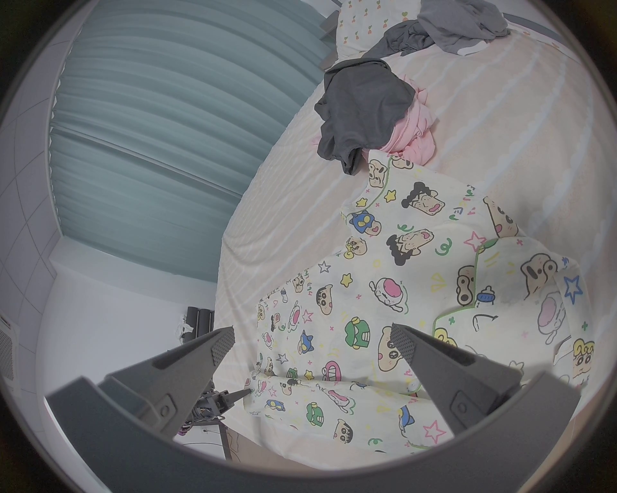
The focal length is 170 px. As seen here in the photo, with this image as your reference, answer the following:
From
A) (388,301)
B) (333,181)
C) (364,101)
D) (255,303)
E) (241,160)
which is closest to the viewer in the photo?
(388,301)

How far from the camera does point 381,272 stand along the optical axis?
0.22 metres

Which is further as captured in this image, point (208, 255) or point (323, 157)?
point (208, 255)

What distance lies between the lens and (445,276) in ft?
0.49

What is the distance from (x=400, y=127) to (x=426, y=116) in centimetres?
5.3

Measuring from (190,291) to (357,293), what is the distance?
266.4cm

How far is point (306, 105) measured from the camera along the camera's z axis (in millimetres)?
783

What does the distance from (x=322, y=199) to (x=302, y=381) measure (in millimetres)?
379

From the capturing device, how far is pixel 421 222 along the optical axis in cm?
18.5

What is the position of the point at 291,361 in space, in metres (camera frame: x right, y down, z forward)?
(-0.034, 0.243, 0.307)

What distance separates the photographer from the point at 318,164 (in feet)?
1.48

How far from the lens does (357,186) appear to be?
12.16 inches

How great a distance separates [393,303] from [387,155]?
0.21 m

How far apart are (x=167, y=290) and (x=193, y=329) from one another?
662 millimetres

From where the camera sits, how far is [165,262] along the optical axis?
183.2 centimetres

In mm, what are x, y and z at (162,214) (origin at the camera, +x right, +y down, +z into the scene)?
(-1530, -333, 1386)

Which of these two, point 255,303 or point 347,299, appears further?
point 255,303

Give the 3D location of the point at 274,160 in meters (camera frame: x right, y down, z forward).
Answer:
(-0.187, -0.483, 0.859)

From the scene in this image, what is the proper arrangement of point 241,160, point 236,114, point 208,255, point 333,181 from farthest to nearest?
point 208,255
point 241,160
point 236,114
point 333,181

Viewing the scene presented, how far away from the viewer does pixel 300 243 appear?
1.335 ft

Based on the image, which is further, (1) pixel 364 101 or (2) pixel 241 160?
(2) pixel 241 160

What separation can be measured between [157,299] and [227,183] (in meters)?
1.88

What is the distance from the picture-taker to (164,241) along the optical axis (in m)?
1.62
